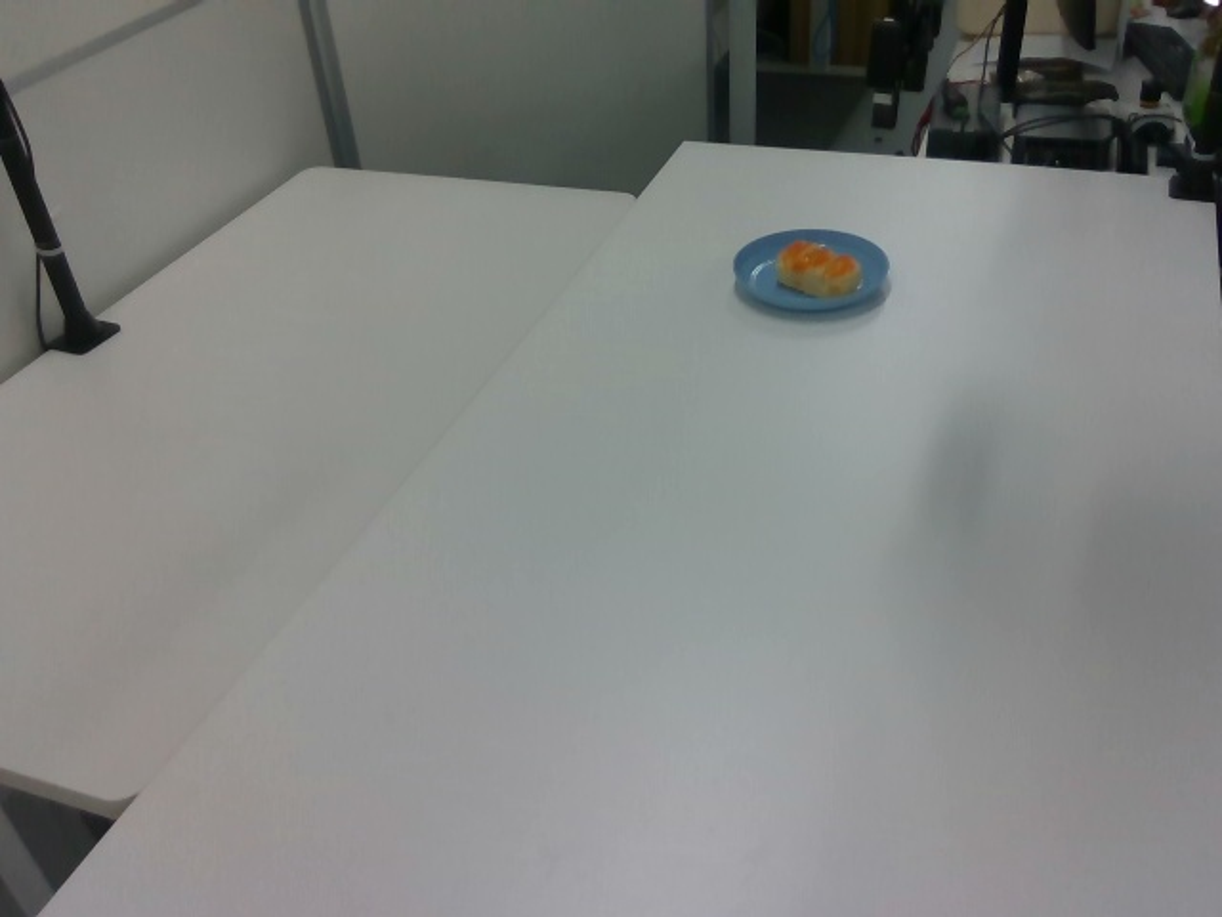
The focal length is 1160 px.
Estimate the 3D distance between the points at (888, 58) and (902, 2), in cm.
5.0
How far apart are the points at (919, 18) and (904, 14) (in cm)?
2.4
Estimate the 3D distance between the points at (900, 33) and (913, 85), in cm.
14.4
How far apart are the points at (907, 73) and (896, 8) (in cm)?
12.0
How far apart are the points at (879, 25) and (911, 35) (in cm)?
5.0
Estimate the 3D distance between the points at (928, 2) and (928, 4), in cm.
0.2
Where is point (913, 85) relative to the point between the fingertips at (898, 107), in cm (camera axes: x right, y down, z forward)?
2.1, -3.0, 2.5
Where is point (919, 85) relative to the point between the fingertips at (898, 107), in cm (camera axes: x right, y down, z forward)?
2.6, -2.9, 2.2
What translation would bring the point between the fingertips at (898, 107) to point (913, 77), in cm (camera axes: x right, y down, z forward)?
2.0, -3.6, 2.0
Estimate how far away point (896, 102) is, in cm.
105.7
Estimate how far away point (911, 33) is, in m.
1.036
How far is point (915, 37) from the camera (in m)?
1.036
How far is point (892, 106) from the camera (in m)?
1.061
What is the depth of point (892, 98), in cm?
105.4
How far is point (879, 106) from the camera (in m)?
1.059
